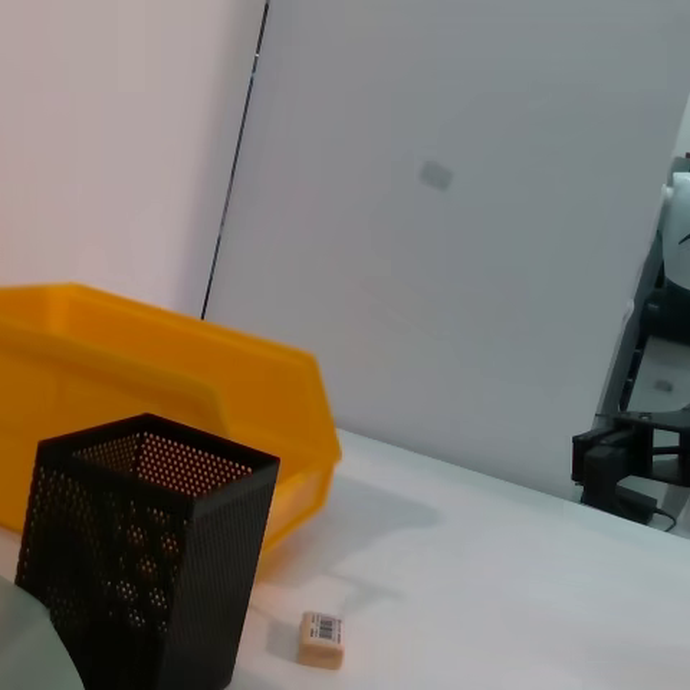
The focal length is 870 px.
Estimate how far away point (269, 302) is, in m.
0.881
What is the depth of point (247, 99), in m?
0.861
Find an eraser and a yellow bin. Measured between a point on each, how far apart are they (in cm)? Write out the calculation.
Eraser: at (319, 631), depth ~ 45.1 cm
Yellow bin: at (74, 358), depth ~ 46.0 cm
Difference across the image ~ 19.0 cm
Depth difference = 46.0 - 45.1 = 0.9 cm
Straight-line distance = sqrt(difference across the image**2 + depth difference**2) = sqrt(19.0**2 + 0.9**2) = 19.0 cm
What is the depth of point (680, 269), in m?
2.366
